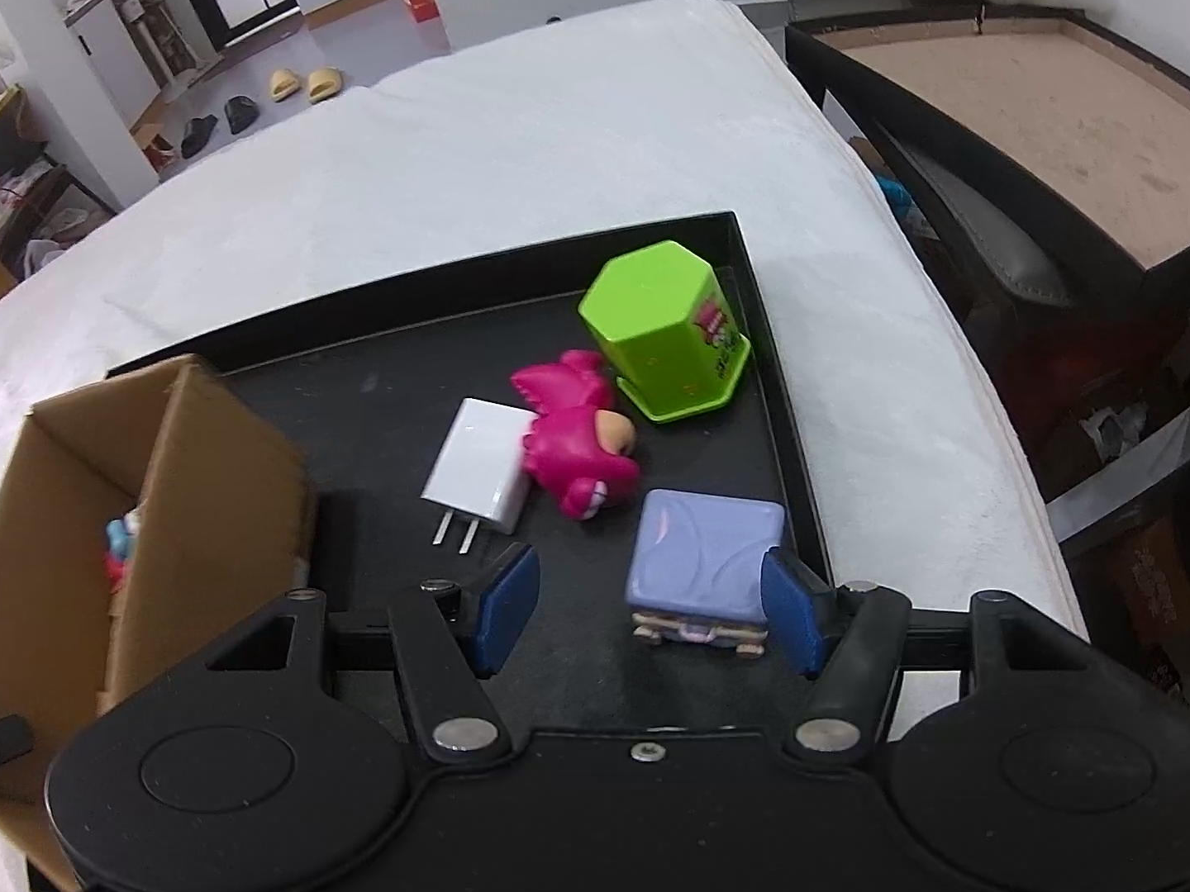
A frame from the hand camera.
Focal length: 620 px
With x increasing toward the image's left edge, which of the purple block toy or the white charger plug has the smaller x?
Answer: the purple block toy
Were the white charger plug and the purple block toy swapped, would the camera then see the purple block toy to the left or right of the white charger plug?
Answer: left
